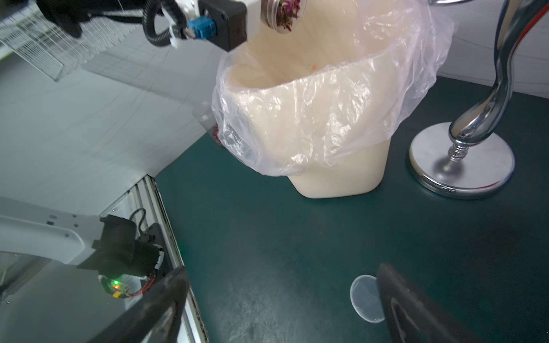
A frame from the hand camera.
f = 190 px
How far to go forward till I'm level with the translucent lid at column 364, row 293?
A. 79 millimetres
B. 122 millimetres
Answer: B
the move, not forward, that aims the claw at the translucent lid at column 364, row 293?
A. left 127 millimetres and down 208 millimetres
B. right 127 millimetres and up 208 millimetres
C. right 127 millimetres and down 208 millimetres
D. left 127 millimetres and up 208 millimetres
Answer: C
